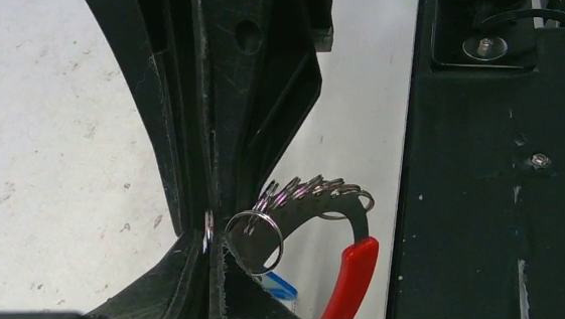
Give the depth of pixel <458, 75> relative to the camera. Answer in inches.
Roughly 13.8 in from the viewpoint.
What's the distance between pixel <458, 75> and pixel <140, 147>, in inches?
Estimated: 9.9 in.
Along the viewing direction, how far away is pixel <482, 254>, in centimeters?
It's 26.2 cm away.
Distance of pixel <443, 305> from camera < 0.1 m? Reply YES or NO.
NO
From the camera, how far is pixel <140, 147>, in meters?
0.344 m, roughly.
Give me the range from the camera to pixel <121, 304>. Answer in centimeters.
Somewhere near 7.8 cm.
